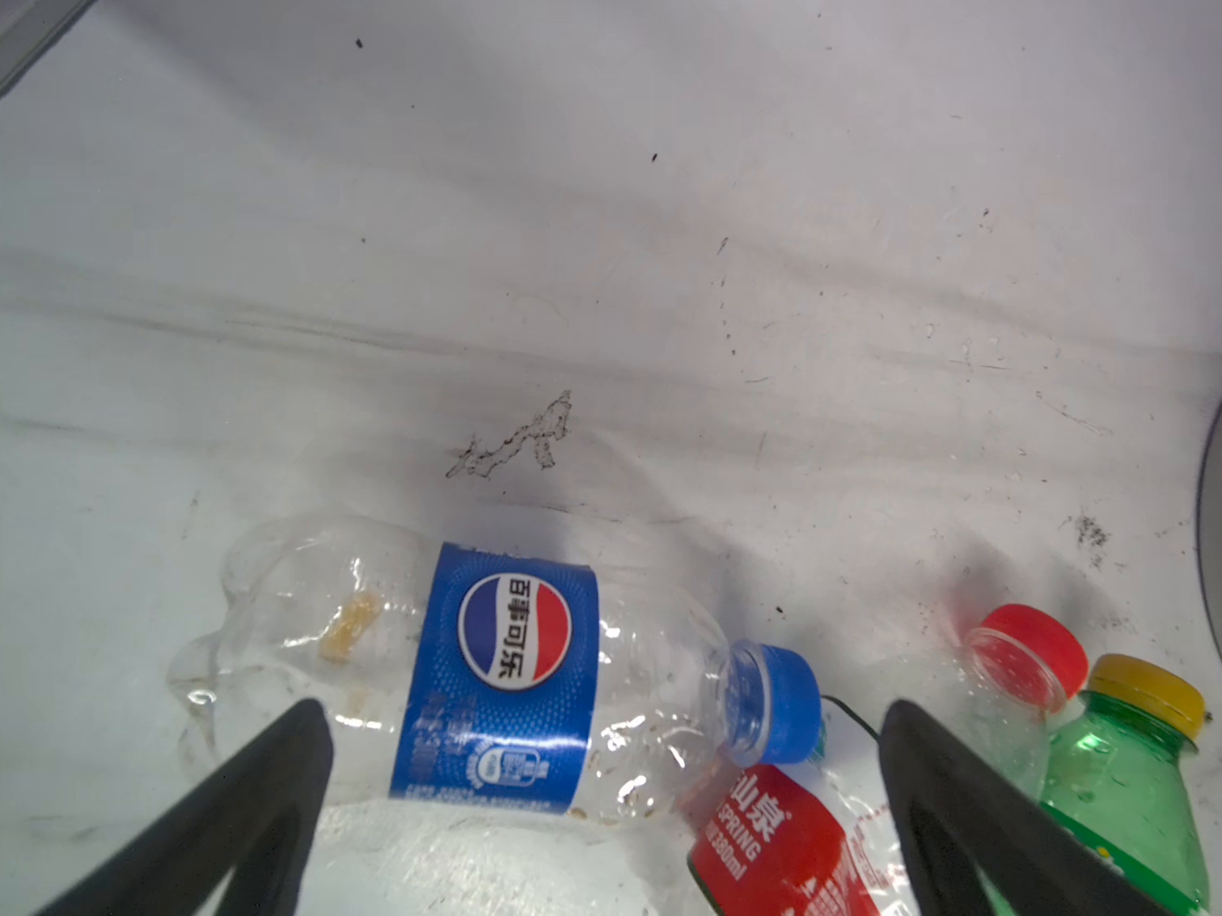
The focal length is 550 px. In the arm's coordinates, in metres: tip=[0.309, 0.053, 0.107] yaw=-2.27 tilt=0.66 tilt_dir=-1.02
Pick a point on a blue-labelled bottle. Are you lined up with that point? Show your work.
Blue-labelled bottle: at (504, 668)
Spot straight below the gripper: (569, 678)
Offset right in the picture ≈ -0.015 m
Offset up in the picture ≈ 0.003 m
Picture right, in the arm's axes = (cos(yaw), sin(yaw)) = (cos(-2.27), sin(-2.27)) = (-0.644, -0.765)
Picture up, in the arm's axes = (-sin(yaw), cos(yaw)) = (0.765, -0.644)
Move = offset right · picture right + offset up · picture up = -0.015 · (-0.644, -0.765) + 0.003 · (0.765, -0.644) = (0.012, 0.010) m
Goal = tip + move = (0.309, 0.053) + (0.012, 0.010) = (0.321, 0.063) m
Length of the move = √(0.012² + 0.010²) = 0.016 m
Lined up (within 0.02 m)? 0.016 < 0.02, so yes
